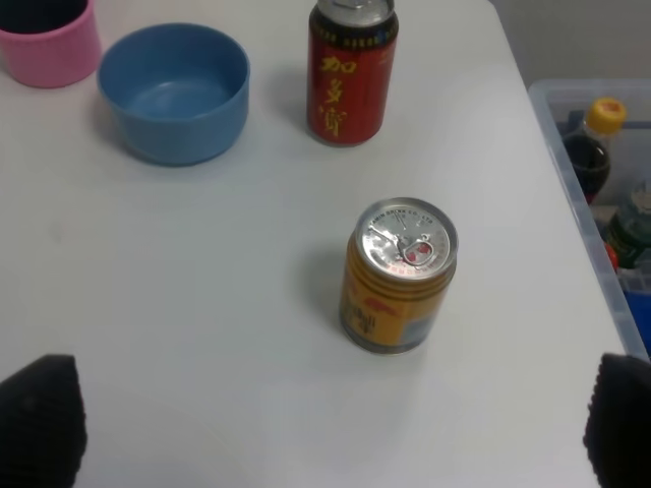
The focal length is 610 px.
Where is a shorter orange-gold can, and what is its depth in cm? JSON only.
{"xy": [400, 276], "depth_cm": 33.3}
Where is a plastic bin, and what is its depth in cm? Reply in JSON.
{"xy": [610, 193], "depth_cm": 67.6}
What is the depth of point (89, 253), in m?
0.438
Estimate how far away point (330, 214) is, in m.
0.471
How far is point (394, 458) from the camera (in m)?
0.364
